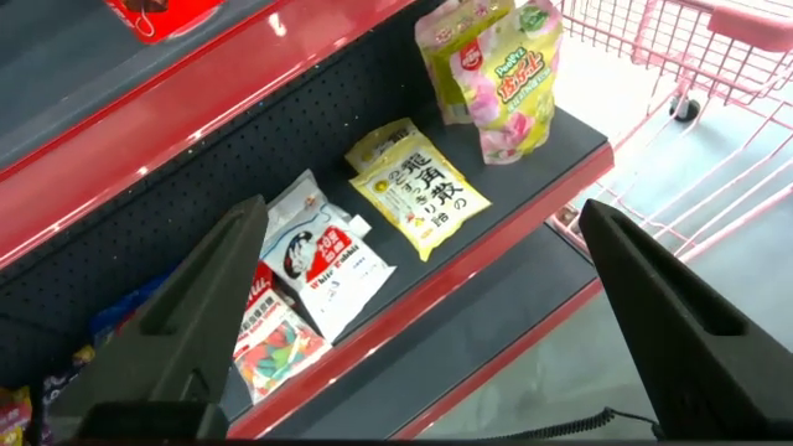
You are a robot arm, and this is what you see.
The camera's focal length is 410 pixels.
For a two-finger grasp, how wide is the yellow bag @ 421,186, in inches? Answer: 5.1 in
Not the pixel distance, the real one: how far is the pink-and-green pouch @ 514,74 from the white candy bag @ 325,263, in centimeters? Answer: 36.6 cm
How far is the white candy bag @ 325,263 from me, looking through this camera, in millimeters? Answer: 588 mm
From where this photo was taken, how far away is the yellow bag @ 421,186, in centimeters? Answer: 62.4 cm
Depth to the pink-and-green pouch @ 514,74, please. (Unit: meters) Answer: 0.544 m
